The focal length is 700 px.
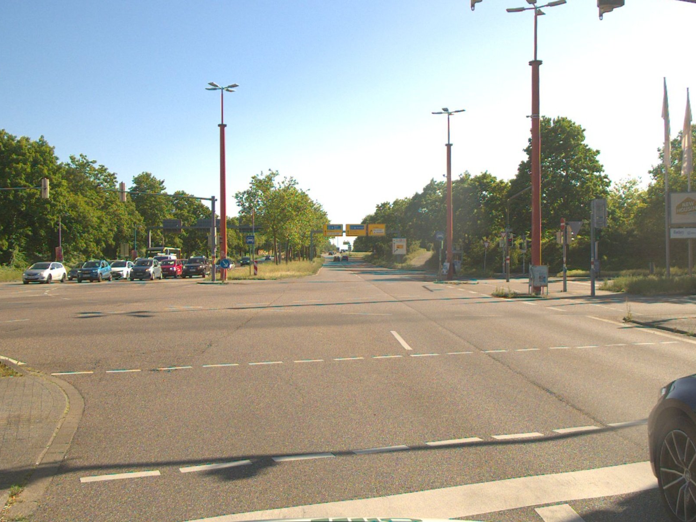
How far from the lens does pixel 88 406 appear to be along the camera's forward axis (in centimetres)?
751

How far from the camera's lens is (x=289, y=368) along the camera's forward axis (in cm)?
1013

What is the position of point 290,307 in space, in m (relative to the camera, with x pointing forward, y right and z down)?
(21.93, -1.79, 1.40)

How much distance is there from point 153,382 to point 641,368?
7.00m

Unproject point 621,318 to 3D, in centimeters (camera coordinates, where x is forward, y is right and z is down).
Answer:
(1909, 735, 147)

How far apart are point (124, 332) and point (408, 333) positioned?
600 centimetres

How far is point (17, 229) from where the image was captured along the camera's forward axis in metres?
67.2

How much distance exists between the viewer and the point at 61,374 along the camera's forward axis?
948cm

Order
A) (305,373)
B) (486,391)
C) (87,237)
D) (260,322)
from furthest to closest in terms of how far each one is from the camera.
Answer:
1. (87,237)
2. (260,322)
3. (305,373)
4. (486,391)

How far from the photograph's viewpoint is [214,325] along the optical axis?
16.4 m

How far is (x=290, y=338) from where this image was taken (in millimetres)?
13705

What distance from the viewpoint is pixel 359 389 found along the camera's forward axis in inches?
338

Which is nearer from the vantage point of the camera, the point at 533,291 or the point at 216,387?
the point at 216,387

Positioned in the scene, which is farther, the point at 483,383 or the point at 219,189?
the point at 219,189

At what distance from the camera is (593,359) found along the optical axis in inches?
451

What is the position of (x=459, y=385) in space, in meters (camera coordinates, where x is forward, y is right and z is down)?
(8.91, 1.41, 1.50)

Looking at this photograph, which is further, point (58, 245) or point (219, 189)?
point (58, 245)

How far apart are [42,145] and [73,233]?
12.0m

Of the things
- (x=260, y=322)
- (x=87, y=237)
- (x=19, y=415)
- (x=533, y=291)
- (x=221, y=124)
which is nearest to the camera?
(x=19, y=415)

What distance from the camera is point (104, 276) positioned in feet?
163

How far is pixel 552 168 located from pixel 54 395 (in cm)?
6397

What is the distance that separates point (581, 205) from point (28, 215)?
56.9 meters

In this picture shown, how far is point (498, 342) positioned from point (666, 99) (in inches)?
1070
